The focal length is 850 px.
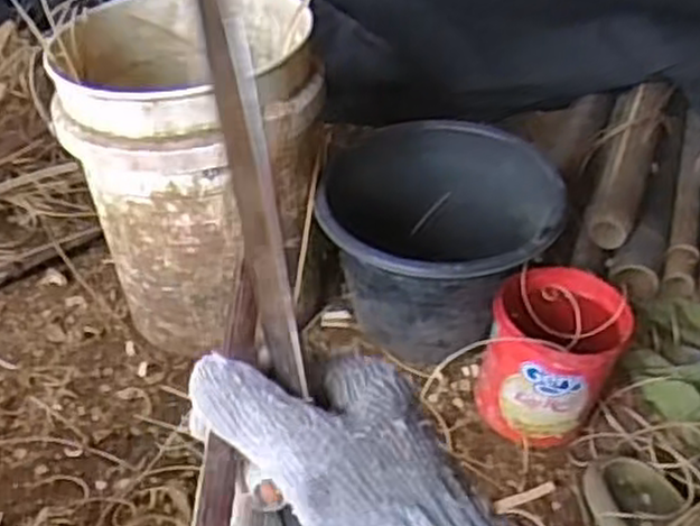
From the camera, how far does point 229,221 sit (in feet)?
3.064

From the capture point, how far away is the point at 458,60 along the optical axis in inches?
59.78

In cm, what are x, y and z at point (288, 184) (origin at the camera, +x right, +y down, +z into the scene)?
(-7.1, -8.7, 97.3)

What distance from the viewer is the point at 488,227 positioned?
1120 mm

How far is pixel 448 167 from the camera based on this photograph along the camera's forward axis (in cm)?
115.1

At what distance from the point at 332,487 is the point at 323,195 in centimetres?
72.0

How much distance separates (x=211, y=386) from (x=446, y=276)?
0.637 metres

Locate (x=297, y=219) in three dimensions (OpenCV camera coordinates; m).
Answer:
(-0.062, -0.049, 0.996)

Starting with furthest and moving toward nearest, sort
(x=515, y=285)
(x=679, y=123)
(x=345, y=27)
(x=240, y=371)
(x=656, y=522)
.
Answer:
1. (x=345, y=27)
2. (x=679, y=123)
3. (x=515, y=285)
4. (x=656, y=522)
5. (x=240, y=371)

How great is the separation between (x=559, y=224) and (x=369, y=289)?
0.225 m

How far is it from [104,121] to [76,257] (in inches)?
16.28

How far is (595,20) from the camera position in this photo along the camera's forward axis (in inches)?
55.12

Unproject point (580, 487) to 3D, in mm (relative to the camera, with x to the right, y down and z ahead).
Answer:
(248, 243, 924)

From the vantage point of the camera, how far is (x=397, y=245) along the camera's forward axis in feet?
3.795

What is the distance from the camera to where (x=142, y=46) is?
107.5 cm

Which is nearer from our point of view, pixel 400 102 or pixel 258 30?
pixel 258 30

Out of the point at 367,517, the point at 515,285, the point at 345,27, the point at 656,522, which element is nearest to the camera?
the point at 367,517

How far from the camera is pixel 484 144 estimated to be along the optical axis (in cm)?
110.4

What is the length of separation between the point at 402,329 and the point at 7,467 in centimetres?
48.6

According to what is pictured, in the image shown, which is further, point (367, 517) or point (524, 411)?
point (524, 411)

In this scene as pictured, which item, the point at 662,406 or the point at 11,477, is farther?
the point at 662,406

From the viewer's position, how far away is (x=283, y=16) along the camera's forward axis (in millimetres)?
1025

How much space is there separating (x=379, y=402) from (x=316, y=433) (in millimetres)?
29
